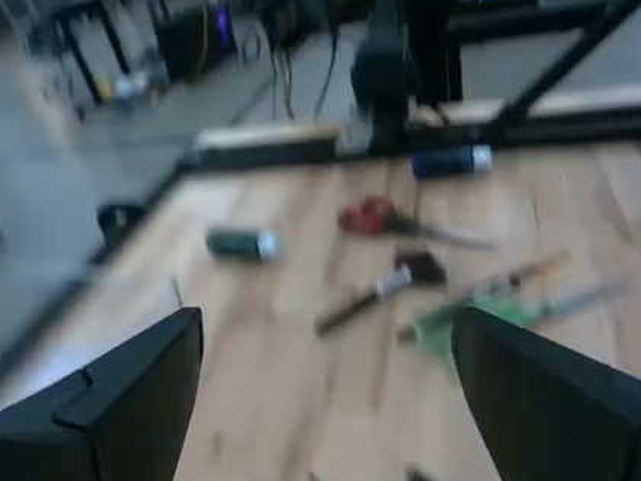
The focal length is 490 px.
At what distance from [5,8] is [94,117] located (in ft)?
6.78

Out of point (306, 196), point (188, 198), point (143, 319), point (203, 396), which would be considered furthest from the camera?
point (188, 198)

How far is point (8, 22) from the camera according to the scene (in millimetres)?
5149

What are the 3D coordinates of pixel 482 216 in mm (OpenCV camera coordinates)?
(186, -28, 581)

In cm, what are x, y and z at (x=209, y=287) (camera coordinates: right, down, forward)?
(-13.0, 5.5, 56.9)

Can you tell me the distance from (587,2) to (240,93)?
11.256 feet

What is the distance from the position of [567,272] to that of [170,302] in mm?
418

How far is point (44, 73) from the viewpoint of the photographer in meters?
5.24

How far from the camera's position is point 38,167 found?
3.60m

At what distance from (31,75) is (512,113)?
20.008 ft

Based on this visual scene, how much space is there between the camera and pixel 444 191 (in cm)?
63.9

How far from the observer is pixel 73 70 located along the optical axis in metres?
4.89

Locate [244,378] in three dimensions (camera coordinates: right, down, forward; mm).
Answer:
(-70, 127, 447)

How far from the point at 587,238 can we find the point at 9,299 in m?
2.45

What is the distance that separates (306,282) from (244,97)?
365.3cm

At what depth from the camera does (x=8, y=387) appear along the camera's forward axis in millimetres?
492

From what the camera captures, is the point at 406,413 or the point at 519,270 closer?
the point at 406,413

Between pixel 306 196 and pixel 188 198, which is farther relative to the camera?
pixel 188 198

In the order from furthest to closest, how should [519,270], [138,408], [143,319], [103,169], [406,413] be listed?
[103,169] > [143,319] > [519,270] > [406,413] > [138,408]

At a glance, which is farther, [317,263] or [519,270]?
[317,263]

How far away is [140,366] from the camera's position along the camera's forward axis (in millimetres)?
73

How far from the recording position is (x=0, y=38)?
5.18 metres

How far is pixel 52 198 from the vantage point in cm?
308.2
